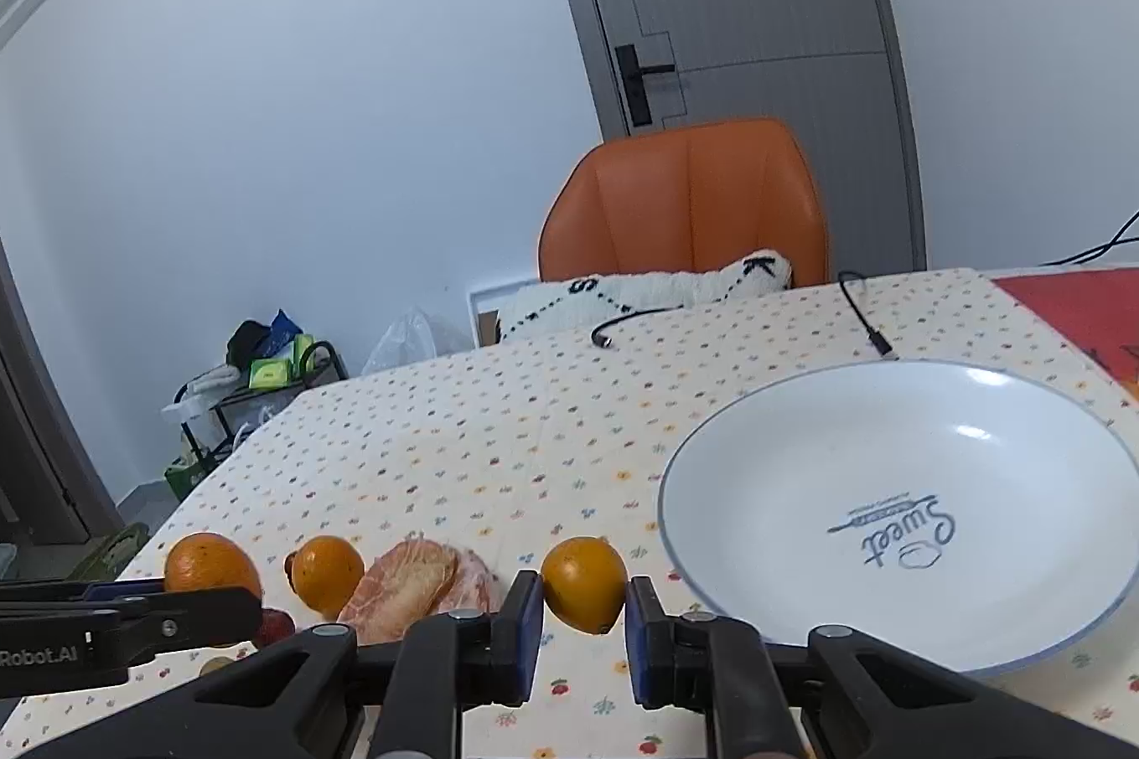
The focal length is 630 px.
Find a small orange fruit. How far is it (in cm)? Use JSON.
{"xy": [582, 571], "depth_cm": 13.8}
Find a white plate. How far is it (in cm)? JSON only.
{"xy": [959, 514], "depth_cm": 24.2}
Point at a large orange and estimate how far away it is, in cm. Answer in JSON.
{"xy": [204, 560], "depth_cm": 18.6}
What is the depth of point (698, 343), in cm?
49.9
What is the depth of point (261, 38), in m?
1.468
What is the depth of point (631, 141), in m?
0.984
